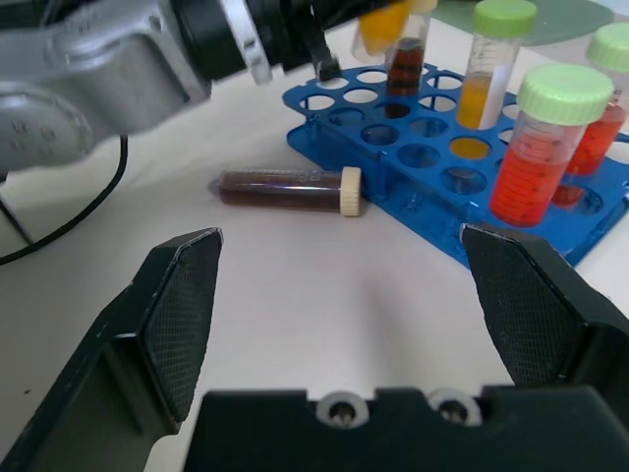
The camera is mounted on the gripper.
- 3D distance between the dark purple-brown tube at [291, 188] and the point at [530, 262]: 21.2 cm
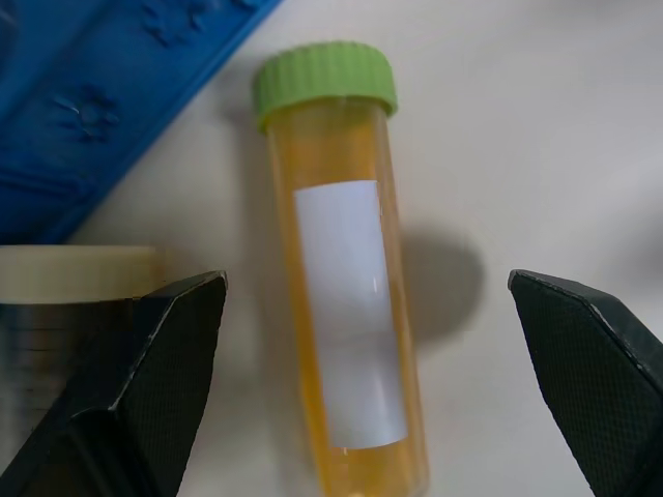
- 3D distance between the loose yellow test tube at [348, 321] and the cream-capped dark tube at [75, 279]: 6.1 cm
